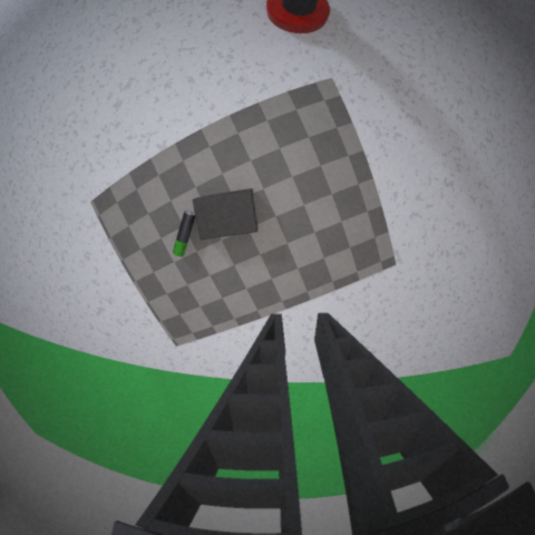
The separation between the fingertips and the battery measures 26.6 cm.
The planar move that aligns the end effector with the block is 6.6 cm left and 0.7 cm up.
The vertical component of the spot at x=246, y=87's offset from the gripper axis, in the wrist image, is 18.2 cm up.
The horizontal and vertical correction to target the spot at x=460, y=193 is 31.7 cm right and 5.8 cm up.
Measured at the fingertips, my distance to the spot at x=291, y=292 is 27.5 cm.
